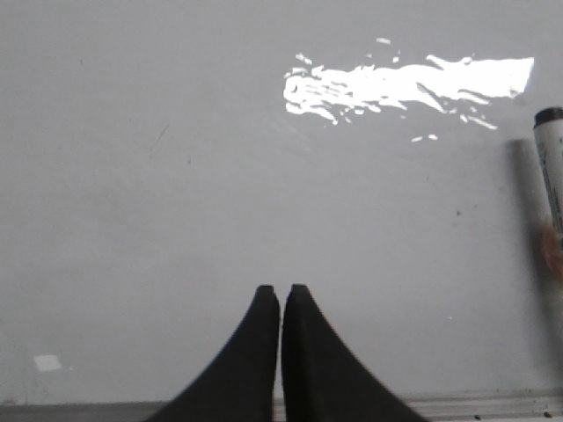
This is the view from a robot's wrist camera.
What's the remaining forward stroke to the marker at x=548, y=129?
roughly 10.8 centimetres

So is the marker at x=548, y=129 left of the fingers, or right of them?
right

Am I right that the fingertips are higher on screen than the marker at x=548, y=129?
no

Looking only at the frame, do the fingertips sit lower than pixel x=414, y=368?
no

